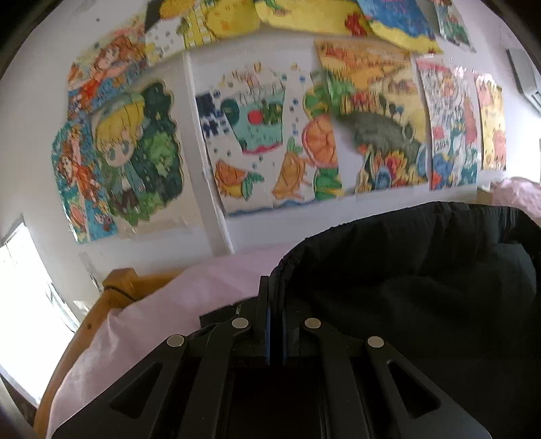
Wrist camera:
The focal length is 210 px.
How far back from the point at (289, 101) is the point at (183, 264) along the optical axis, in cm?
14.3
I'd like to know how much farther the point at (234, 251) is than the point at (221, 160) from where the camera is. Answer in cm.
9.7
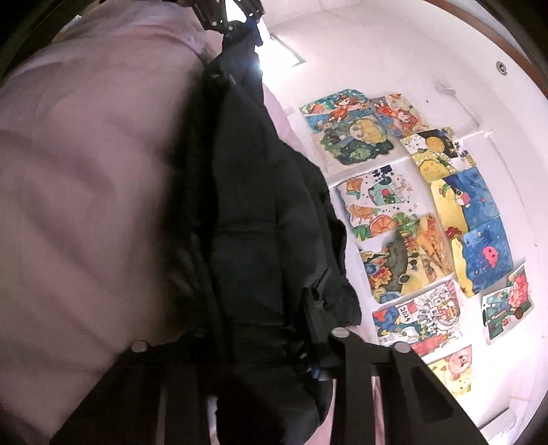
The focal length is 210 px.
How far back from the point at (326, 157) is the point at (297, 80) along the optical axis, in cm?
18.1
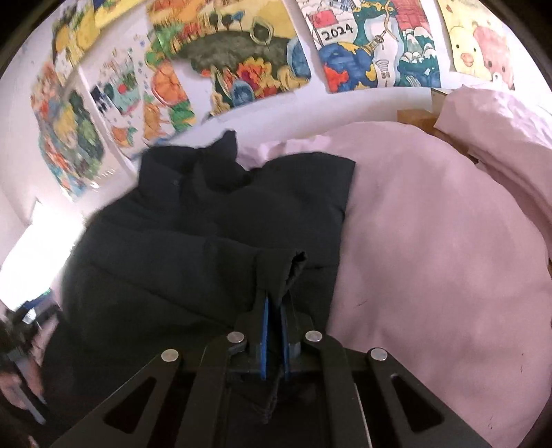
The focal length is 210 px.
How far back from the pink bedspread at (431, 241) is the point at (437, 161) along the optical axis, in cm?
2.8
